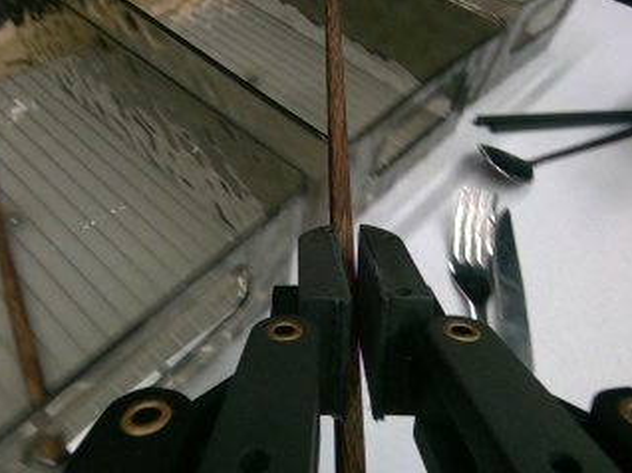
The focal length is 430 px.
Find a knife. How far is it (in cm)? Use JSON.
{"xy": [507, 320], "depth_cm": 21.3}
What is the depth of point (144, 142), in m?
0.244
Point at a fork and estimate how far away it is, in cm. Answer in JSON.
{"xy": [470, 257], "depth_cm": 23.5}
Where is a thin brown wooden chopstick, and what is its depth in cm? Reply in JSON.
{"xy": [346, 454], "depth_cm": 7.8}
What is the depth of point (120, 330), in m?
0.195
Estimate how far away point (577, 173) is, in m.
0.290
